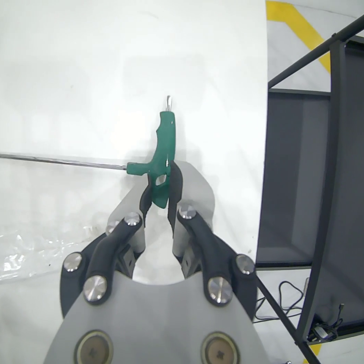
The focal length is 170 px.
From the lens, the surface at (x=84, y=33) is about 11.6 cm away.
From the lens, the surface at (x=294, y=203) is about 76.3 cm away.
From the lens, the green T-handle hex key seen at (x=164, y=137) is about 12.5 cm away.
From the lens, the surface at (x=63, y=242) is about 14.7 cm away.
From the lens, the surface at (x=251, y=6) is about 12.9 cm away.
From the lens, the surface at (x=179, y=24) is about 12.5 cm away.
